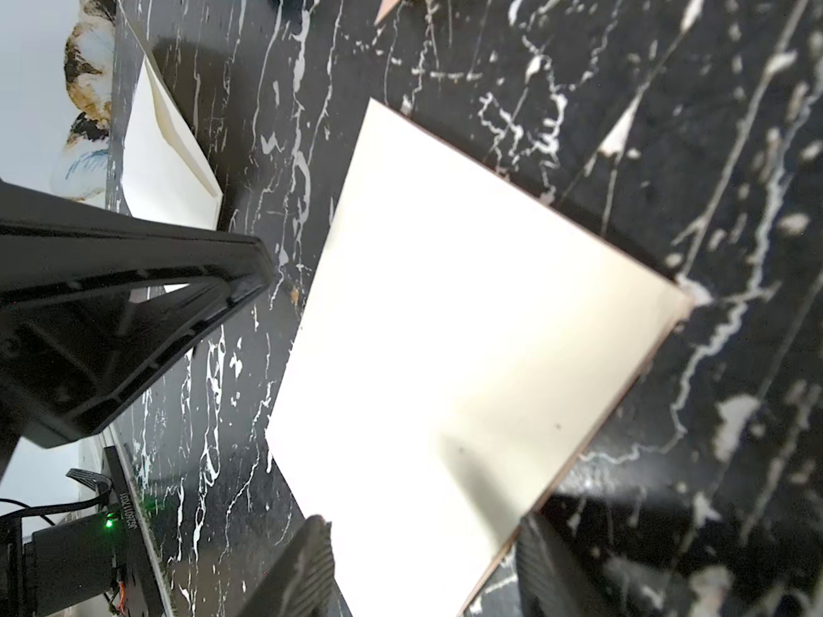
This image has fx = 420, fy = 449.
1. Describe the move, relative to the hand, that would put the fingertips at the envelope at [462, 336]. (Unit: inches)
Head 0.3 inches right, 1.1 inches up and 1.3 inches forward.
